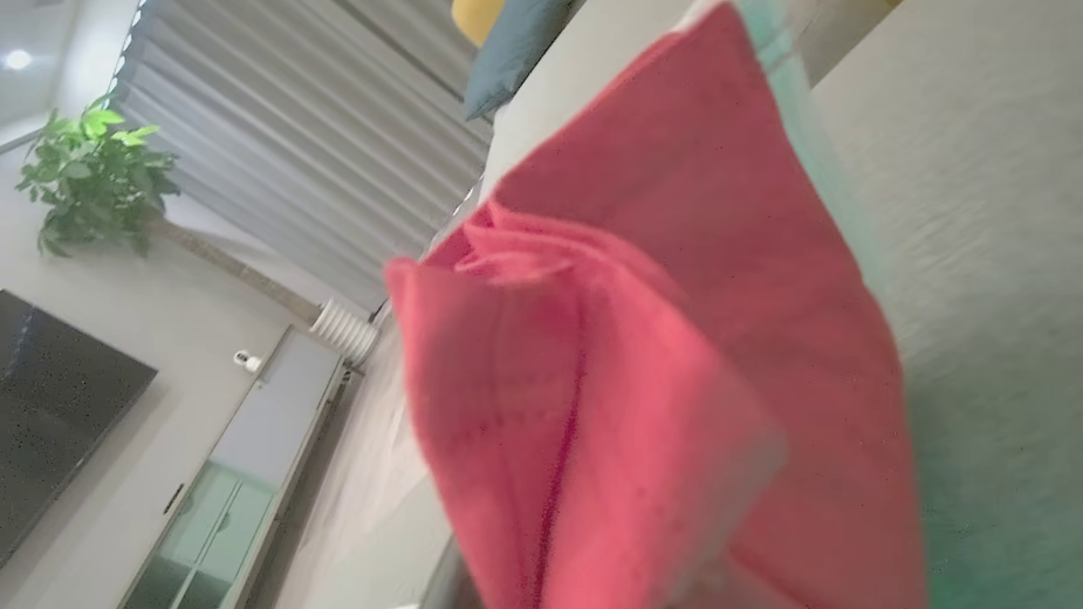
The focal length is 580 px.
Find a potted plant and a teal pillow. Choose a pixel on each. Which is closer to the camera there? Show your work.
Potted plant: pixel (91, 172), depth ≈ 278.5 cm
Teal pillow: pixel (534, 11), depth ≈ 144.4 cm
Comparison: 144.4 < 278.5
Closer to the camera: teal pillow
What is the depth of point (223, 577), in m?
2.131
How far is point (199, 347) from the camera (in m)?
3.007
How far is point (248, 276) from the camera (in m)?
3.432
